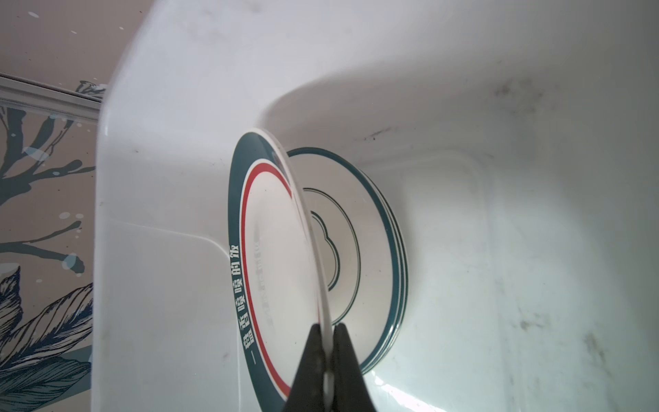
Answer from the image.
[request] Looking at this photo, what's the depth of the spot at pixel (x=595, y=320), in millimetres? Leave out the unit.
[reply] 109
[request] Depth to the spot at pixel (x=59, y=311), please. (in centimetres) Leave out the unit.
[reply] 45.9
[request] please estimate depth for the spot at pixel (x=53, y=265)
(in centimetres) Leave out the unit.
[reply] 45.5
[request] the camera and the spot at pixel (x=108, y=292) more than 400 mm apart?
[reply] No
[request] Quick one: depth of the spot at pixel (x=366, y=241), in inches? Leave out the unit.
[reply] 6.8
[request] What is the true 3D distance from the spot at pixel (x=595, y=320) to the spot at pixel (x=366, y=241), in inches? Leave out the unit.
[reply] 4.7
